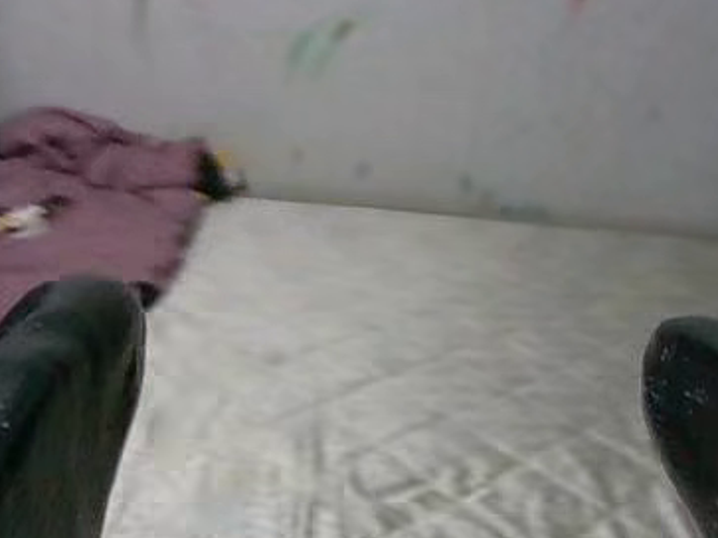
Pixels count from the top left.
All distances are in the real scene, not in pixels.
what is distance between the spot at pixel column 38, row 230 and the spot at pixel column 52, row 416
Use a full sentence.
The 3D distance between the spot at pixel column 38, row 230 and the spot at pixel column 52, row 416 comes to 45.9 inches.

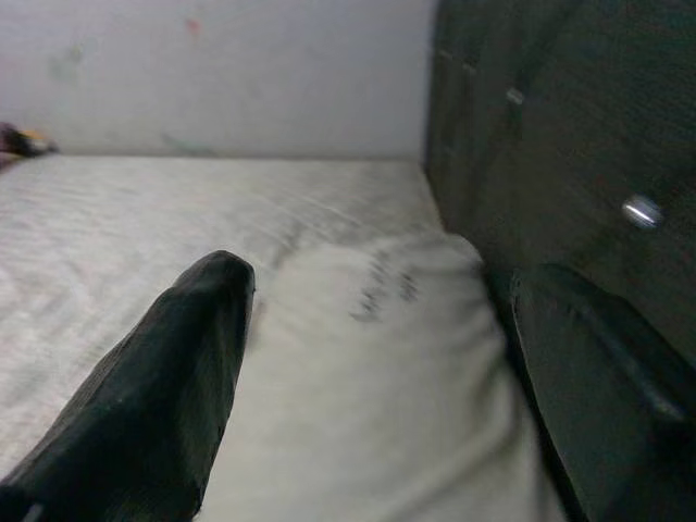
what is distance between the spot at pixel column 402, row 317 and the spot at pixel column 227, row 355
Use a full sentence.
The 3D distance between the spot at pixel column 402, row 317 and the spot at pixel column 227, row 355 comes to 16.2 inches.

